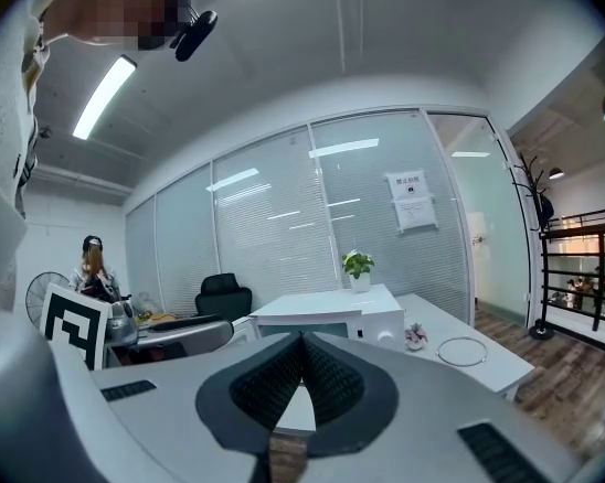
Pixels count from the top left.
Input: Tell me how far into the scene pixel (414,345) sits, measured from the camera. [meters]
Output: It's roughly 0.49 meters from the lens.
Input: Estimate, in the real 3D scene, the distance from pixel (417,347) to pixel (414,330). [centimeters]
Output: Roughly 7 centimeters.
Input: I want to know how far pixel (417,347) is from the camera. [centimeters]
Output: Somewhere near 49 centimeters.
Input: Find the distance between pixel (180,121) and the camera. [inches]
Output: Around 77 inches.
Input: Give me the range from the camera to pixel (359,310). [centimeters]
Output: Depth: 40 centimeters.
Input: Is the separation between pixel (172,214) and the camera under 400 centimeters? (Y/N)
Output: Y.
